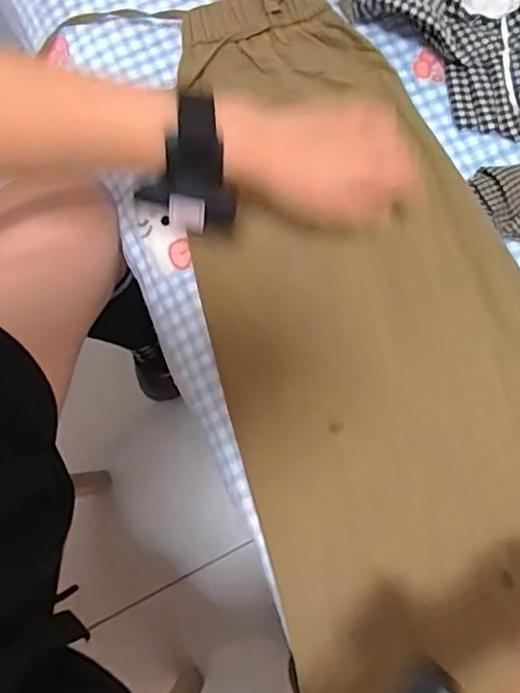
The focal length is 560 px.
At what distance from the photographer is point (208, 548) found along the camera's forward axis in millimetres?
942

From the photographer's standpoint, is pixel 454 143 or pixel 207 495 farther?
pixel 207 495

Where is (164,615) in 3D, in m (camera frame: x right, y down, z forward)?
(-0.145, 0.427, 0.952)

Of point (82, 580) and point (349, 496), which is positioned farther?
point (82, 580)

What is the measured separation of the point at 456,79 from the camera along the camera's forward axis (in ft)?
1.863

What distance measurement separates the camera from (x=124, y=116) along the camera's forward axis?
0.341 m

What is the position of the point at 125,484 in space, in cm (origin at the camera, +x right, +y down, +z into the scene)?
(-21.2, 22.2, 96.8)

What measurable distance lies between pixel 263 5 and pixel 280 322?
1.003ft

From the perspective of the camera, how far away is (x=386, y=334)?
1.619ft

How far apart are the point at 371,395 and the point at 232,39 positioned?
0.361m

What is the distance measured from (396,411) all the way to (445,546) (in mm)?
117

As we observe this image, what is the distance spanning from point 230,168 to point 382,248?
6.65 inches

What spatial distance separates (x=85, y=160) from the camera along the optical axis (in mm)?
366

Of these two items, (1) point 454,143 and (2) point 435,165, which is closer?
(2) point 435,165

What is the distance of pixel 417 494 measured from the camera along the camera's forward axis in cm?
48.0

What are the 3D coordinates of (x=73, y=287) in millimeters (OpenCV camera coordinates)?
(-173, -58, 558)

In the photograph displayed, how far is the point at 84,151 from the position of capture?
0.359m

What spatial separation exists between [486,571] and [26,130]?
45.5cm

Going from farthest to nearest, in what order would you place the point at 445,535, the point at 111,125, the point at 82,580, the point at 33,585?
the point at 82,580 → the point at 33,585 → the point at 445,535 → the point at 111,125

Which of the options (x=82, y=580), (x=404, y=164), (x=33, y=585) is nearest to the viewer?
(x=404, y=164)

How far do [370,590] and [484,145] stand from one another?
44.9 centimetres

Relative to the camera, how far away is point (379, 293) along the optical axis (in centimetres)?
48.8

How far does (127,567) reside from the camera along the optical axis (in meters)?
0.935
